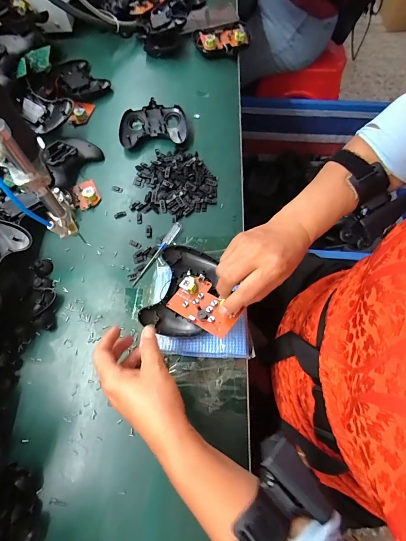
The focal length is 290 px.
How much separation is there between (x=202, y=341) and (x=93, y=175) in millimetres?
351

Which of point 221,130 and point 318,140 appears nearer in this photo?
point 221,130

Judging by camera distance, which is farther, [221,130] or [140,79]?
[140,79]

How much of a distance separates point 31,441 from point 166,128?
531 millimetres

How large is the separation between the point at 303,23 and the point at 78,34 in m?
0.674

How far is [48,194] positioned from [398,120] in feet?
1.251

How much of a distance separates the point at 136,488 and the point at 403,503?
272 millimetres

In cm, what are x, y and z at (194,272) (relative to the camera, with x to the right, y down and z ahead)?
(-1.2, 0.3, 40.6)

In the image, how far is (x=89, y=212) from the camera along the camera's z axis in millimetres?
490

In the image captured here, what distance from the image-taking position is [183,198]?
479 mm

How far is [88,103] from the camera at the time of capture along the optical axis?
1.939ft

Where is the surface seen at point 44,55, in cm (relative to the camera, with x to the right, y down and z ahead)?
(-30.8, -41.9, 57.3)

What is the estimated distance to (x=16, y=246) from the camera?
398mm

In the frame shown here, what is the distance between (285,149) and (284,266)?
1.109 meters

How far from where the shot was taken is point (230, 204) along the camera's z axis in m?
0.479

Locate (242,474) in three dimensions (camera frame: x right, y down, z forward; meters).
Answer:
(0.036, 0.187, 0.269)

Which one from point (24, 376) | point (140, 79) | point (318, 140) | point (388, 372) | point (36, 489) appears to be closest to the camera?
point (388, 372)

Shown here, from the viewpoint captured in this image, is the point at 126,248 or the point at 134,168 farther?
the point at 134,168

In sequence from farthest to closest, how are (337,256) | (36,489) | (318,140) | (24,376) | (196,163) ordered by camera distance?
1. (318,140)
2. (337,256)
3. (196,163)
4. (24,376)
5. (36,489)

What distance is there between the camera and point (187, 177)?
0.491 m

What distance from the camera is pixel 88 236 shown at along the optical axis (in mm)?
465

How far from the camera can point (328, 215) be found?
347 millimetres

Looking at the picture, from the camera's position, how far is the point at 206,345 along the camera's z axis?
37.7 cm
